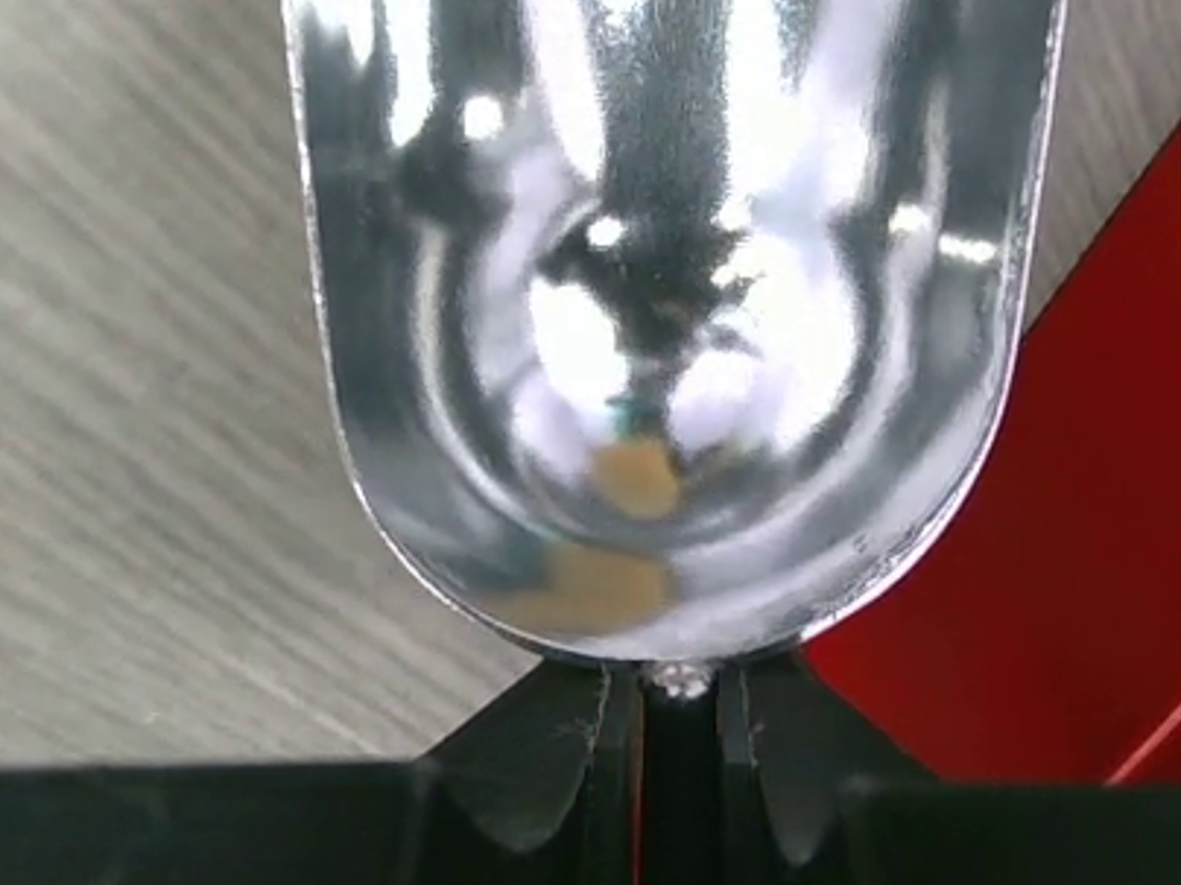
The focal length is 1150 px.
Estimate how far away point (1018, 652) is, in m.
0.14
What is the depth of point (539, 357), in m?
0.11
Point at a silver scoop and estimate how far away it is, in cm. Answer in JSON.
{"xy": [679, 56], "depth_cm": 10.4}
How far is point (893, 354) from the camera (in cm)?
11.6
